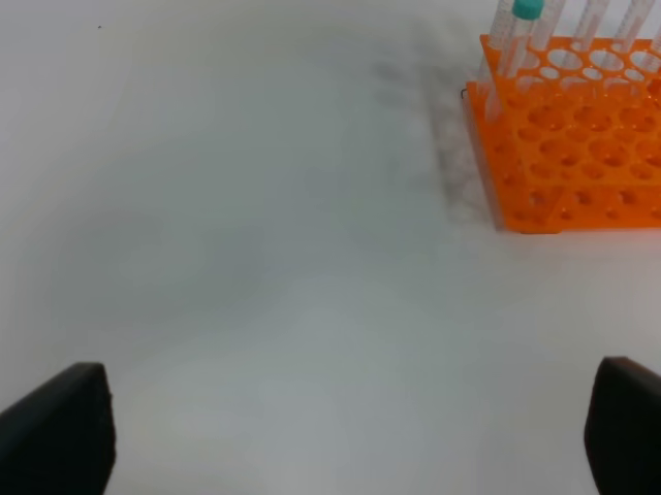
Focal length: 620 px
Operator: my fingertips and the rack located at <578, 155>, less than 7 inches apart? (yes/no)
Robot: No
